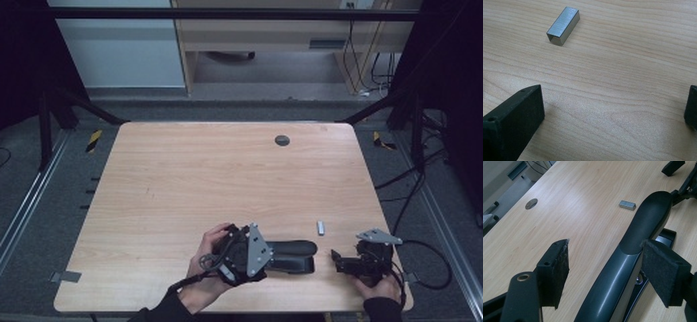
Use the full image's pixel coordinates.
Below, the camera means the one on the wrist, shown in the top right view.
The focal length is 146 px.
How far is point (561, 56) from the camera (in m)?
0.117
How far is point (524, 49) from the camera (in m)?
0.120
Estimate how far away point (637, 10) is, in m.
0.141
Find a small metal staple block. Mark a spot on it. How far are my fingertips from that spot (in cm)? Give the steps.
Where the fingertips would meet: at (612, 88), depth ~ 11.2 cm
Small metal staple block: at (562, 26), depth ~ 11.9 cm
Forward = object depth - fingertip depth = 11.9 - 11.2 = 0.7 cm
Right of the fingertips ~ -4.0 cm
Down from the fingertips ~ -5.1 cm
Straight-line distance = sqrt(forward**2 + right**2 + down**2) = sqrt(0.7**2 + (-4.0)**2 + (-5.1)**2) = 6.5 cm
